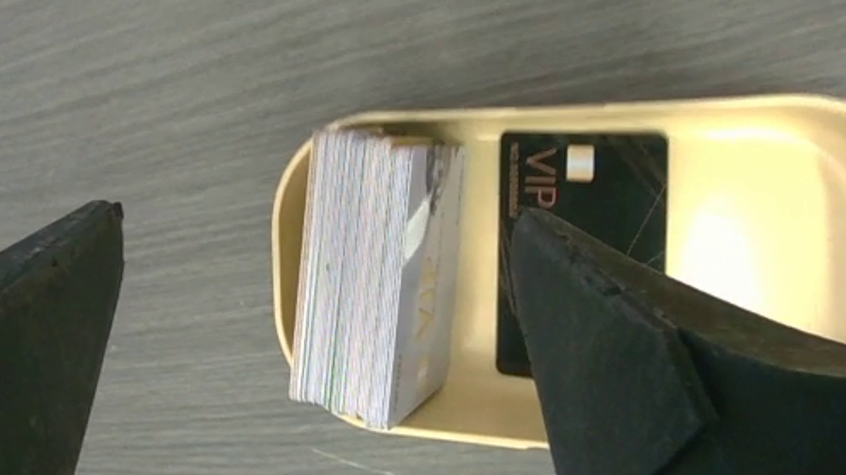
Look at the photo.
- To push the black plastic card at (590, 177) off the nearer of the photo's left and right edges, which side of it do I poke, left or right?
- left
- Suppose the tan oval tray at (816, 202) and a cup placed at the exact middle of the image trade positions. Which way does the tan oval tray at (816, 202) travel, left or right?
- left
